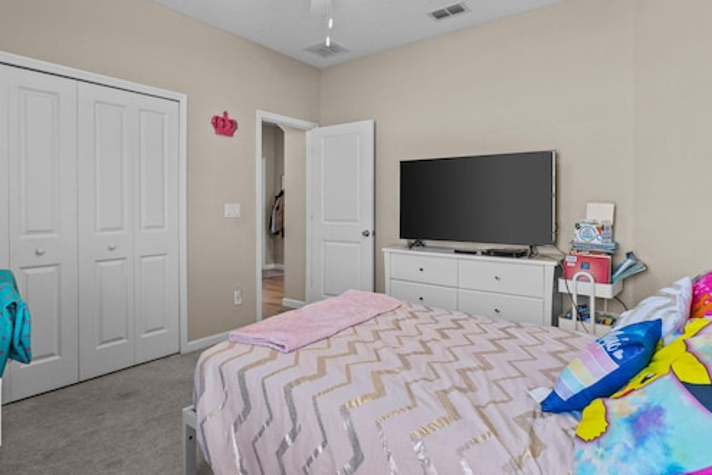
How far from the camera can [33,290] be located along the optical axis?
8.61 feet

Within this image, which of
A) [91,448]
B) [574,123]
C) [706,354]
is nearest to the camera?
[706,354]

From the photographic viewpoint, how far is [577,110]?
334 centimetres

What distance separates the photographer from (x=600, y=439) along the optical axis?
111 cm

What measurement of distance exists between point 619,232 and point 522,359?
1927 mm

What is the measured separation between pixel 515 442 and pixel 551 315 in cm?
225

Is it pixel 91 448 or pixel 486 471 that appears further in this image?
pixel 91 448

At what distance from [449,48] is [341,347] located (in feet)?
10.1

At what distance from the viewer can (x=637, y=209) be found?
3.12 meters

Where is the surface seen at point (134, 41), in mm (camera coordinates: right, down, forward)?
(-1625, -1440, 3041)

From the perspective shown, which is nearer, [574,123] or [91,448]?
[91,448]

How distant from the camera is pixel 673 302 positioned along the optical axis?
1673 mm

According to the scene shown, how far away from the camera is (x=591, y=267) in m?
3.09

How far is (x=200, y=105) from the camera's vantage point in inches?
139

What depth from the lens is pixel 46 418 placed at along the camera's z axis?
7.87ft

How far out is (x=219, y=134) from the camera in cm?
369

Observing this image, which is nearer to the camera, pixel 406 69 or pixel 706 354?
pixel 706 354

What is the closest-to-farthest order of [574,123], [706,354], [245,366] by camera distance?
[706,354] < [245,366] < [574,123]

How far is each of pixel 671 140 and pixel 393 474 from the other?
2753 millimetres

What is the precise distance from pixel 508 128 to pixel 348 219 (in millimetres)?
1670

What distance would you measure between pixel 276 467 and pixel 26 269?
2180 millimetres

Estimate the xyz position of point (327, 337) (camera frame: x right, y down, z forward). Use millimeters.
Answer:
(-132, 437, 1960)

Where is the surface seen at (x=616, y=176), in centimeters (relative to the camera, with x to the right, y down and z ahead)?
(181, -44, 321)
